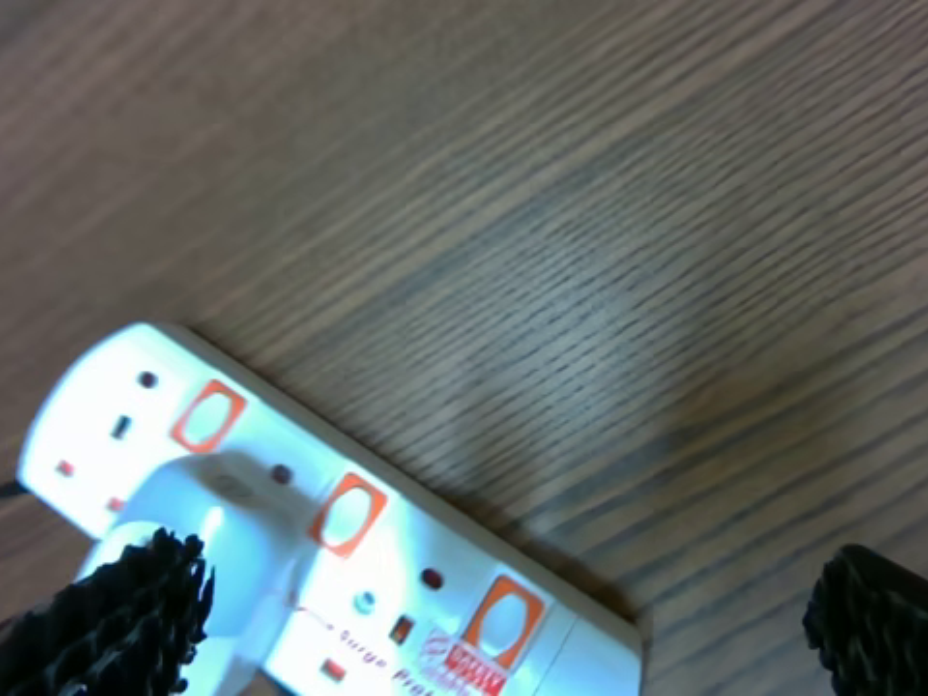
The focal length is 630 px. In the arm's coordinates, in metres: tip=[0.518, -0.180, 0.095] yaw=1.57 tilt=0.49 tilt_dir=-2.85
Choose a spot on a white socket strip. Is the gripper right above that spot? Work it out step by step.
White socket strip: pixel (434, 615)
Spot straight below the gripper: (574, 467)
Error right in the picture ≈ -0.037 m
Error up in the picture ≈ -0.039 m
Picture right, in the arm's axes = (cos(yaw), sin(yaw)) = (cos(1.57), sin(1.57)) = (0.001, 1.000)
Picture up, in the arm's axes = (-sin(yaw), cos(yaw)) = (-1.000, 0.001)
Move = error right × picture right + error up × picture up = -0.037 × (0.001, 1.000) + (-0.039) × (-1.000, 0.001) = (0.039, -0.037) m
Target = tip + move = (0.518, -0.180) + (0.039, -0.037) = (0.557, -0.217) m
Distance to move = √(0.039² + (-0.037)²) = 0.054 m
Lined up (within 0.02 m)? 0.054 ≥ 0.02, so no
